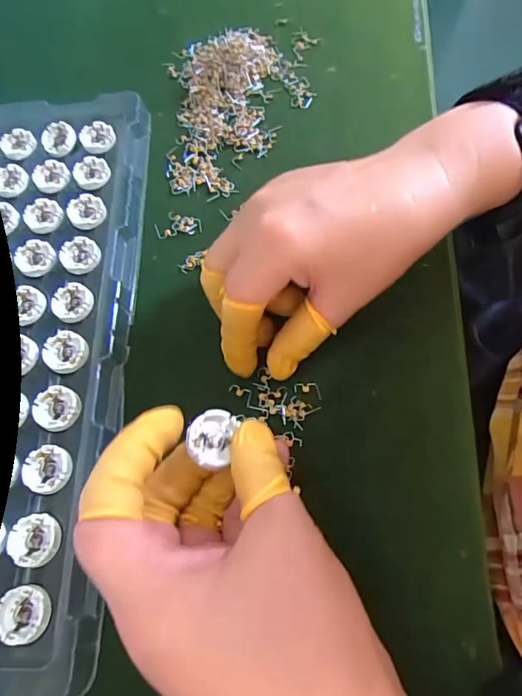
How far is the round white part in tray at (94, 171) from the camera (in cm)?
31.1
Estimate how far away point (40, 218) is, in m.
0.297
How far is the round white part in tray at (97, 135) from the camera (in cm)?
32.2
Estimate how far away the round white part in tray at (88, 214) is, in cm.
29.8
